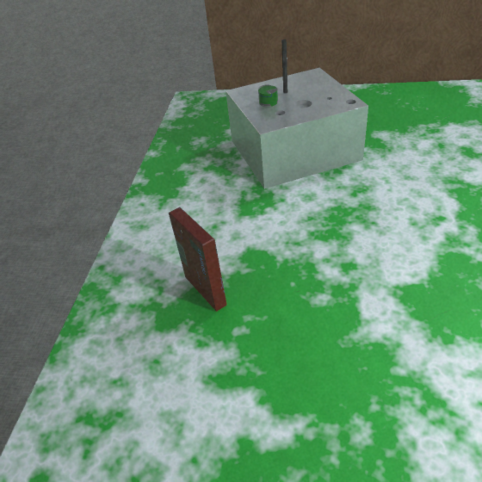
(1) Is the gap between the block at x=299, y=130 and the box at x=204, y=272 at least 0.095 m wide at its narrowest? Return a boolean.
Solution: true
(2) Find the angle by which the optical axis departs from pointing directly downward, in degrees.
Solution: 47
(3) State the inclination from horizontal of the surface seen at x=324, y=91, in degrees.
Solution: 0
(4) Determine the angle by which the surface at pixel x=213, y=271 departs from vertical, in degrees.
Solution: 0
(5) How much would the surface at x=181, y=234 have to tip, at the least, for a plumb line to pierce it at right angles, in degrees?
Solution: 90
